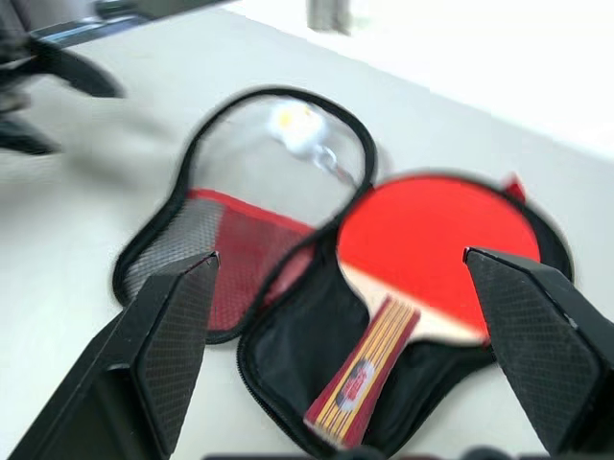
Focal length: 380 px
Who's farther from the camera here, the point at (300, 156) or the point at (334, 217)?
The point at (300, 156)
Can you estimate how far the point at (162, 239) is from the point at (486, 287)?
About 26cm
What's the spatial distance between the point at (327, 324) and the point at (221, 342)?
About 7cm
